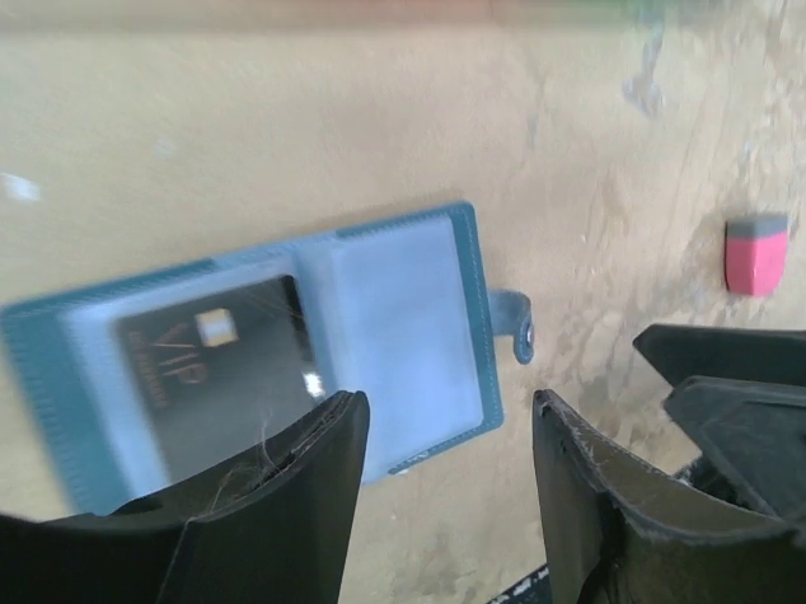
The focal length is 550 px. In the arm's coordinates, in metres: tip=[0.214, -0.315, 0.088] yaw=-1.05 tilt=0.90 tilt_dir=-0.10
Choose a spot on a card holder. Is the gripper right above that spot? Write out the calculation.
Card holder: at (177, 359)
Spot straight below the gripper: (346, 356)
Error right in the picture ≈ -0.055 m
Error up in the picture ≈ 0.007 m
Picture right, in the arm's axes = (cos(yaw), sin(yaw)) = (cos(-1.05), sin(-1.05)) = (0.498, -0.867)
Picture up, in the arm's axes = (-sin(yaw), cos(yaw)) = (0.867, 0.498)
Move = error right × picture right + error up × picture up = -0.055 × (0.498, -0.867) + 0.007 × (0.867, 0.498) = (-0.021, 0.051) m
Goal = tip + move = (0.214, -0.315) + (-0.021, 0.051) = (0.193, -0.264) m
Length of the move = √((-0.021)² + 0.051²) = 0.055 m
Lined up (within 0.02 m)? 0.055 ≥ 0.02, so no
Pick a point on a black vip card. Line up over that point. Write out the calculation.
Black vip card: at (219, 349)
Spot straight below the gripper: (346, 356)
Error right in the picture ≈ -0.043 m
Error up in the picture ≈ 0.009 m
Picture right, in the arm's axes = (cos(yaw), sin(yaw)) = (cos(-1.05), sin(-1.05)) = (0.498, -0.867)
Picture up, in the arm's axes = (-sin(yaw), cos(yaw)) = (0.867, 0.498)
Move = error right × picture right + error up × picture up = -0.043 × (0.498, -0.867) + 0.009 × (0.867, 0.498) = (-0.014, 0.042) m
Goal = tip + move = (0.214, -0.315) + (-0.014, 0.042) = (0.200, -0.273) m
Length of the move = √((-0.014)² + 0.042²) = 0.044 m
Lined up before moving (within 0.02 m)? 0.044 ≥ 0.02, so no
